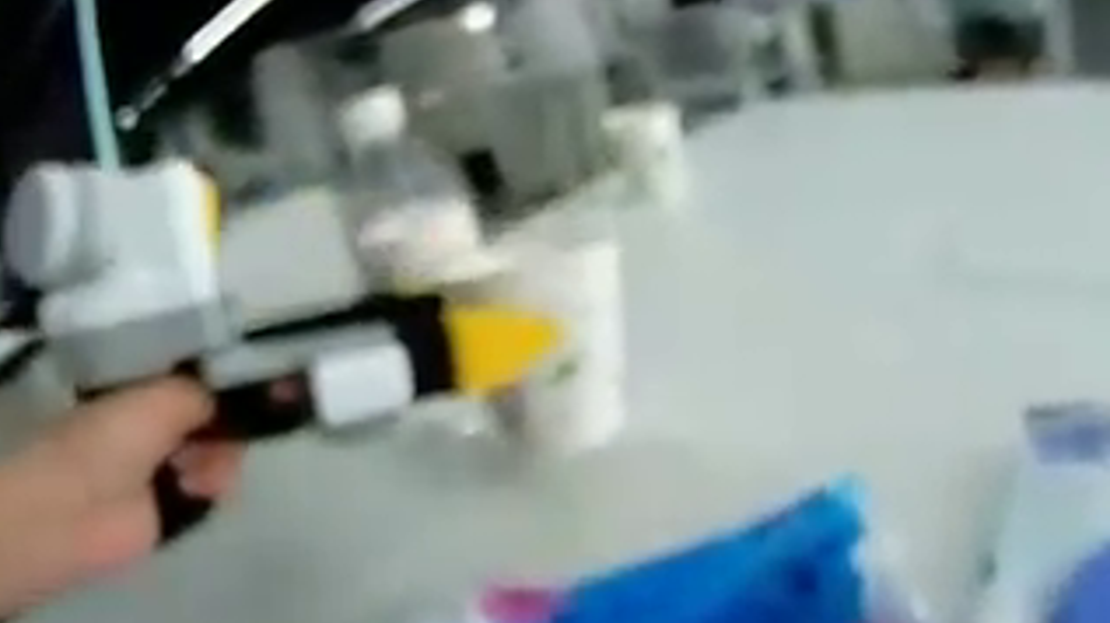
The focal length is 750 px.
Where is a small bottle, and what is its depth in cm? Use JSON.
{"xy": [407, 204], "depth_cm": 33.1}
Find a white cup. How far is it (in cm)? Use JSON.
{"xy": [572, 404], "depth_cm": 30.1}
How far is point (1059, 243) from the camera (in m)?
0.364
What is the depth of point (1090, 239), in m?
0.355
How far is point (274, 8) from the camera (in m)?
4.431
